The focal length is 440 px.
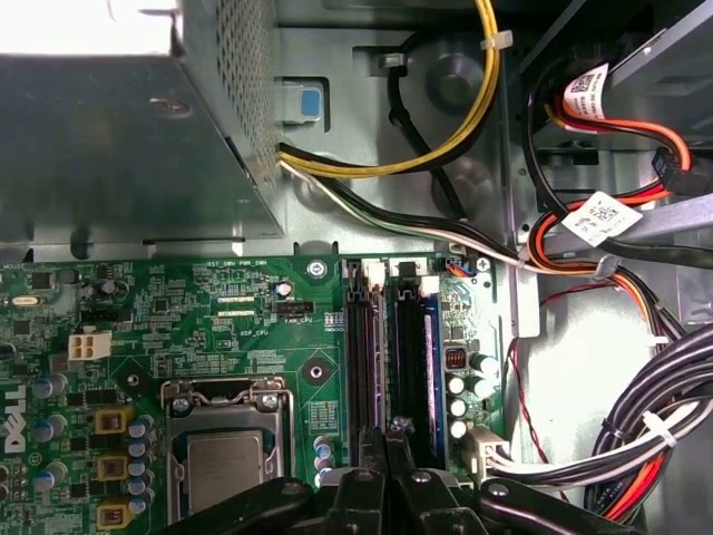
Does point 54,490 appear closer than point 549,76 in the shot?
No

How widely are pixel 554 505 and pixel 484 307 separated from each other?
11.2 cm

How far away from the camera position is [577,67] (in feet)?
0.47

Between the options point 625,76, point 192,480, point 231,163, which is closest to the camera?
point 231,163

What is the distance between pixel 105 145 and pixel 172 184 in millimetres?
27

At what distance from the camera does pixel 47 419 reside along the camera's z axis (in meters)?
0.17

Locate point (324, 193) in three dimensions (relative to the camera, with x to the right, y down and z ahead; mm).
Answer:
(-14, -36, 200)

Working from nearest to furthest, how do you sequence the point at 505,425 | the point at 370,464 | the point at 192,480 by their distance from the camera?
the point at 370,464 < the point at 192,480 < the point at 505,425

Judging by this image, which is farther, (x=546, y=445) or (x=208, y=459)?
(x=546, y=445)

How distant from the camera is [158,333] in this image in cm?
18.3

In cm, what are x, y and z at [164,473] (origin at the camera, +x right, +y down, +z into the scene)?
(-7.7, 8.0, 17.6)

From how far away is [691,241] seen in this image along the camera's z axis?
5.52 inches

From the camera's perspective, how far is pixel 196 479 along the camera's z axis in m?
0.17

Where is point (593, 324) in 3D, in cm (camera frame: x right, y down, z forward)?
(11.7, 2.5, 21.5)

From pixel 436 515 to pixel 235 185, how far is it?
8.2cm

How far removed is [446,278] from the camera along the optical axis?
19.4 centimetres

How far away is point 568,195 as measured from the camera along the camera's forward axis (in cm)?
20.6

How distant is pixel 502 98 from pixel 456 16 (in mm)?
43

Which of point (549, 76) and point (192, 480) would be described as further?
point (192, 480)

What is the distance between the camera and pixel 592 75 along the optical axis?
0.14m

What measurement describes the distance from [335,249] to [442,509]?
13.0 cm

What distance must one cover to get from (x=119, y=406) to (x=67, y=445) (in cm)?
2.6

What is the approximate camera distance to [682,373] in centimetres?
14.3
